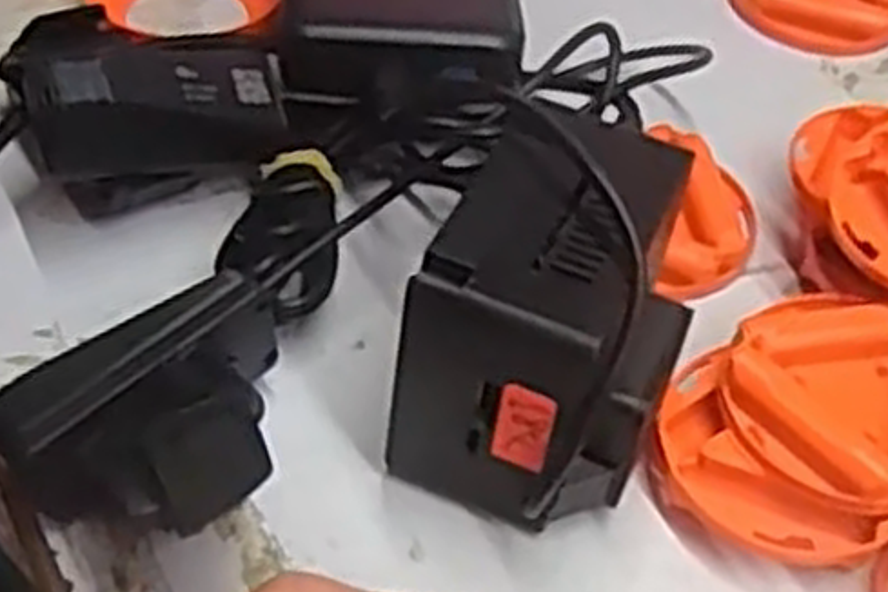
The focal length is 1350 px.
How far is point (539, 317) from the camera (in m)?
0.297
